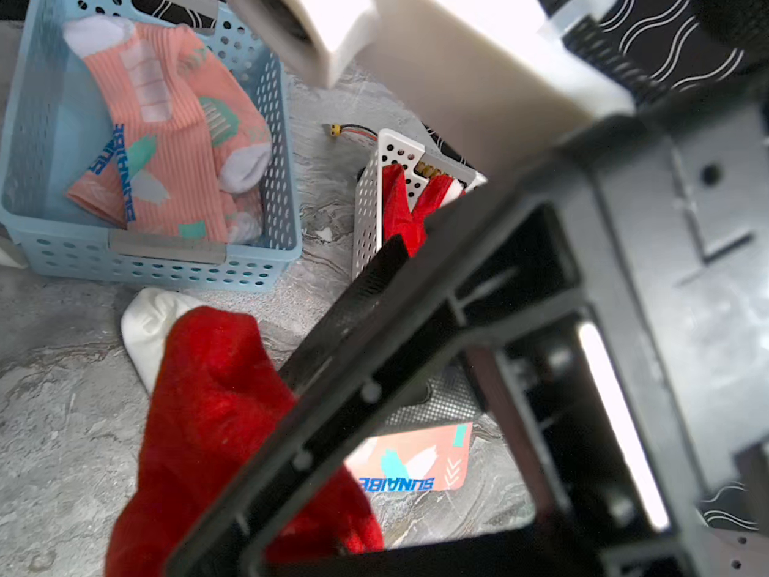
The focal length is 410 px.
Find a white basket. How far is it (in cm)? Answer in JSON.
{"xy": [399, 150], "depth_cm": 49.8}
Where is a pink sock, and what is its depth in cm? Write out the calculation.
Pixel: (163, 158)
Edge pixels: (112, 141), (205, 116)
Apparent span = sqrt((205 - 112)^2 + (141 - 116)^2) = 96 px
True span: about 8.3 cm
Depth = focal length * true span / apparent span = 410 * 8.3 / 96 = 35.4 cm
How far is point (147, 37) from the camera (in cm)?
34.1
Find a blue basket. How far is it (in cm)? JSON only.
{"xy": [57, 130], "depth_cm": 38.0}
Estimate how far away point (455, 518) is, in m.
0.422
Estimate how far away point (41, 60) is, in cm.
33.4
